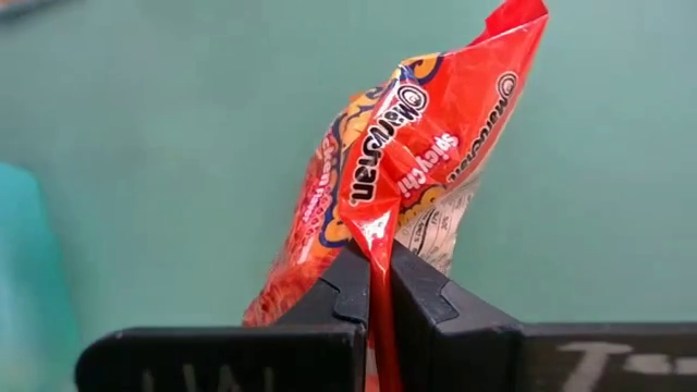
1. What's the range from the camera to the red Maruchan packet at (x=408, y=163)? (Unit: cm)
10.1 centimeters.
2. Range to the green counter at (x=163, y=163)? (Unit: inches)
9.9 inches.
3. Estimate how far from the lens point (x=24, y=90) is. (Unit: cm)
32.5 centimeters.
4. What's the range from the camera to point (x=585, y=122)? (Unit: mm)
172 millimeters.
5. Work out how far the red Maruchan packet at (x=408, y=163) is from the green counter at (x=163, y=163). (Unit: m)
0.213 meters.
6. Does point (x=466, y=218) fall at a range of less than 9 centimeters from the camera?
No.
